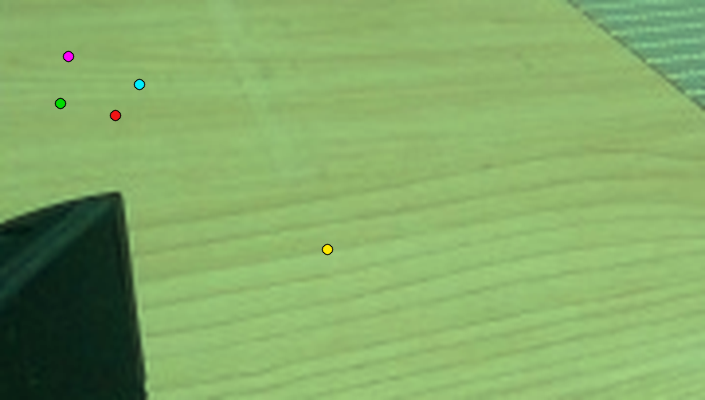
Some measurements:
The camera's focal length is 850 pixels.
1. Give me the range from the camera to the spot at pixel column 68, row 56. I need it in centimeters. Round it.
30
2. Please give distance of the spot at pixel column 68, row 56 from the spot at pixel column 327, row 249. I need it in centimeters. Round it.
14
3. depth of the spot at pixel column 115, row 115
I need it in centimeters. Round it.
26
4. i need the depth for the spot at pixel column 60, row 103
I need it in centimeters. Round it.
27
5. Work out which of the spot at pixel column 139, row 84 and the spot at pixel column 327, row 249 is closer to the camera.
spot at pixel column 327, row 249
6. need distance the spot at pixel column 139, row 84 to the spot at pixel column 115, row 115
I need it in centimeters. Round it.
2
